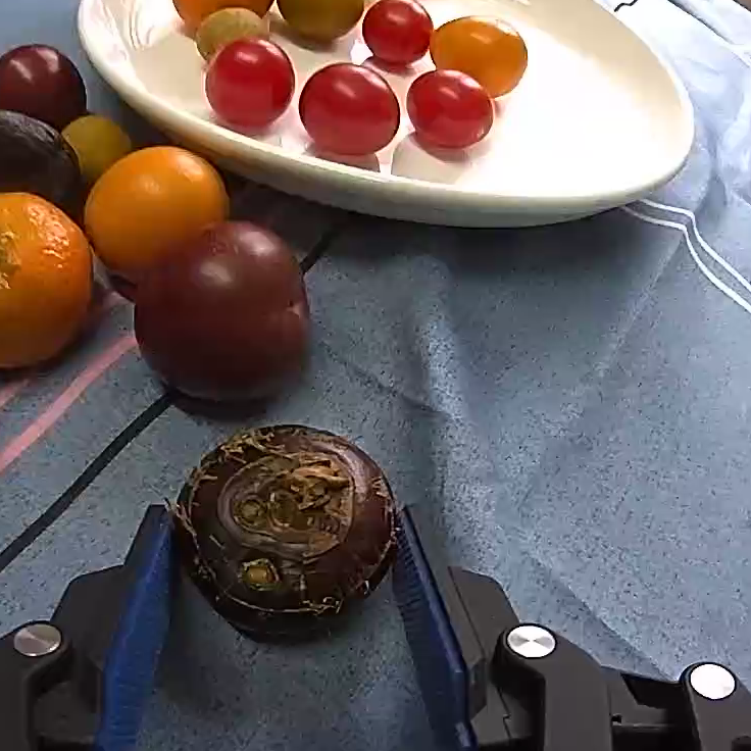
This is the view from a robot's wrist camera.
- Viewed upside down, would the dark wrinkled fruit at pixel column 285, row 517 look lower in the photo than the red tomato at pixel column 347, row 108?
- no
- Using a camera frame where z increases straight out from the lens, is the z value of the red tomato at pixel column 347, row 108 smaller than that of the dark wrinkled fruit at pixel column 285, row 517?
- no
- If you stood opposite the camera facing the lens, which side is the white plate at pixel column 591, row 131 on, left or right?
- left
- Compared with the dark wrinkled fruit at pixel column 285, row 517, does the red tomato at pixel column 347, row 108 need the focus ring turned more toward minimum focus?
- no
- Which direction, left or right, would you tug the white plate at pixel column 591, row 131 to get it farther from the middle of the image?
- right
